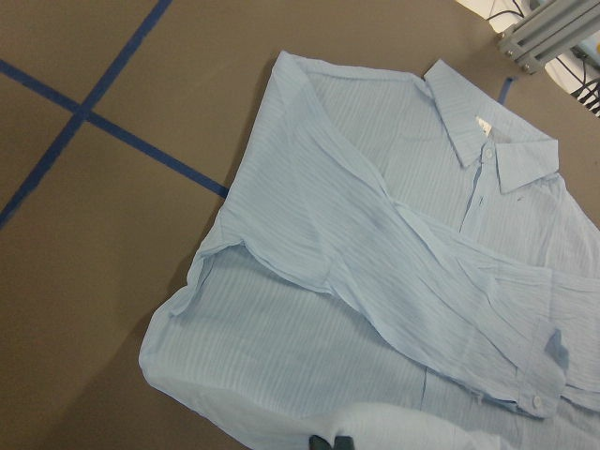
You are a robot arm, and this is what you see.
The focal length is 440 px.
The direct distance between the surface at (249, 340) and the surface at (145, 322) works out to 8.8 cm.
Between the surface at (145, 322) and the surface at (384, 246), the nearer to the camera turns out to be the surface at (145, 322).
When the surface at (486, 375) and the surface at (249, 340) are compared by distance to the camera, the closer is the surface at (249, 340).
Measured from the camera, the surface at (161, 396) is 34.5 cm away.
The distance from the camera to the surface at (7, 260) is 32.6 cm.
